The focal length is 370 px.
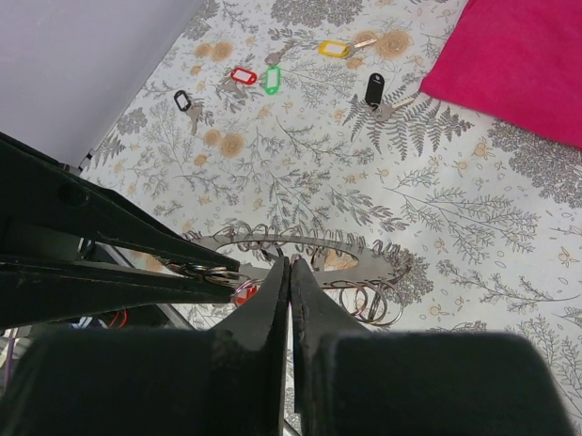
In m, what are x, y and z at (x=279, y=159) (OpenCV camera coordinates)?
(-0.016, -0.081, 0.510)

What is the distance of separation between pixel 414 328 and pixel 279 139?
0.988 ft

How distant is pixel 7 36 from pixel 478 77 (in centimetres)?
65.3

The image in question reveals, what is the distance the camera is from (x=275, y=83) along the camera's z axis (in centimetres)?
55.0

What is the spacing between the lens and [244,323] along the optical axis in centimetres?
8.2

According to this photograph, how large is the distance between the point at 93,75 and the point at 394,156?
55.0cm

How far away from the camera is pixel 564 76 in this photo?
0.39 meters

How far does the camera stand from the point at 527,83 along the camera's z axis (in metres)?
0.40

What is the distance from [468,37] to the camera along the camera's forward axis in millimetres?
440

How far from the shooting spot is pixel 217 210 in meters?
0.52

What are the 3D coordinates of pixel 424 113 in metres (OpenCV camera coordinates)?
(0.165, -0.130, 0.454)

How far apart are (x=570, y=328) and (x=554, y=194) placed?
0.14 m

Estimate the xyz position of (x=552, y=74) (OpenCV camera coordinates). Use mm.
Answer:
(284, -156, 395)

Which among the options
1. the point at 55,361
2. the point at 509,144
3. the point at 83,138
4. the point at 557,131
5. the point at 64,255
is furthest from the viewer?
the point at 83,138

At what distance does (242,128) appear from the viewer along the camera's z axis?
550 millimetres

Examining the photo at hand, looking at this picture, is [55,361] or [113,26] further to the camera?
[113,26]

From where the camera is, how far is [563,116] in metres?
0.38

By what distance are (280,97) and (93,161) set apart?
35.9 centimetres

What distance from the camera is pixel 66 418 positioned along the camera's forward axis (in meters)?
0.03

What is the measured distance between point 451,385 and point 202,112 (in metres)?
0.61

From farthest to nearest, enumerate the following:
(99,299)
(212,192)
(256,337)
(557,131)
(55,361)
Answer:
(212,192) > (557,131) > (99,299) > (256,337) > (55,361)

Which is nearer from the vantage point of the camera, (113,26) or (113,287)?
(113,287)

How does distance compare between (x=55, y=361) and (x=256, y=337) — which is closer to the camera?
(x=55, y=361)
